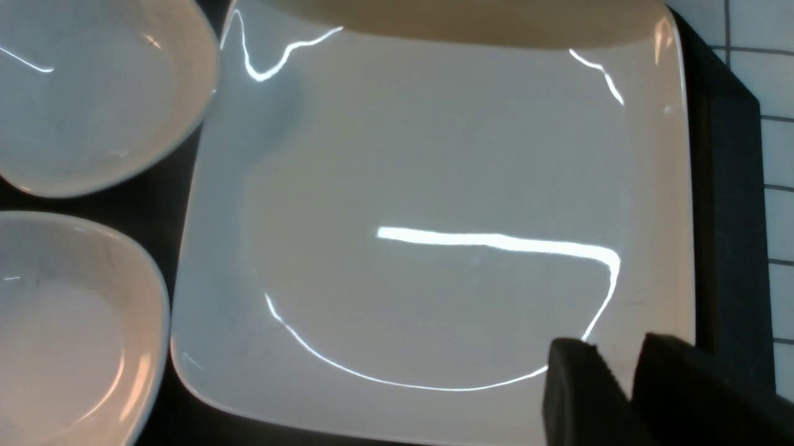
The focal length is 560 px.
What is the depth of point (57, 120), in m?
0.30
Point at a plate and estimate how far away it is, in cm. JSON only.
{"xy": [435, 185], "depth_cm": 29.1}
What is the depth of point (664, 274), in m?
0.28
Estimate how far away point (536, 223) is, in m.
0.29
